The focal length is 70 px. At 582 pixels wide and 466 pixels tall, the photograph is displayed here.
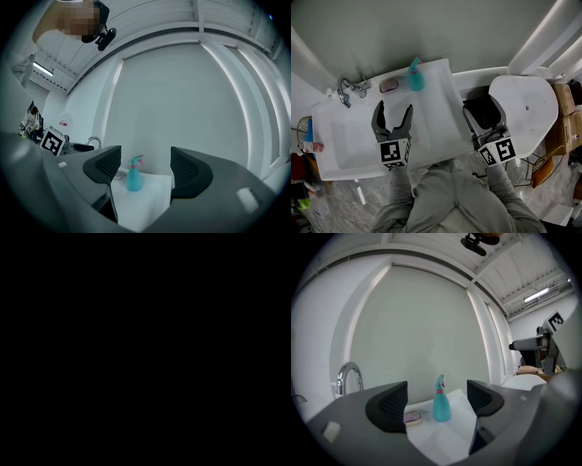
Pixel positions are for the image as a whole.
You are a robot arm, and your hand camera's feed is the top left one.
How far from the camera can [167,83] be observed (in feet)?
2.160

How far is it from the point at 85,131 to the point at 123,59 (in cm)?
150.3

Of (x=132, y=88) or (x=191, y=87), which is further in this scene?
(x=132, y=88)

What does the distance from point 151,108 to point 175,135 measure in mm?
320

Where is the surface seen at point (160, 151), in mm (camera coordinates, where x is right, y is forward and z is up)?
(112, 490, -285)

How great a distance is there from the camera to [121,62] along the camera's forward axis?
1.134m

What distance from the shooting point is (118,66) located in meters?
1.059

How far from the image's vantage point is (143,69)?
0.869m

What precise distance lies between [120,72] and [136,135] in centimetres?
110.2

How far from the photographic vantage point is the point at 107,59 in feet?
4.065

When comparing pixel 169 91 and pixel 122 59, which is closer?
pixel 169 91

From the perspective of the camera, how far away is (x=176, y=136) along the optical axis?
0.485 m

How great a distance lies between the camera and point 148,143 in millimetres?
541

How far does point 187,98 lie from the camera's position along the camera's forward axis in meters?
0.543

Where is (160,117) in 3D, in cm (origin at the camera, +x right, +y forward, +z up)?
(12.6, 57.6, -2.2)

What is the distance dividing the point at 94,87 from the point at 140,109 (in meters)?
0.914

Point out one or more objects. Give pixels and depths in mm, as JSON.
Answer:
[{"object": "bottle", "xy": [133, 177], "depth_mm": 280}]

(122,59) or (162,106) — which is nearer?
(162,106)
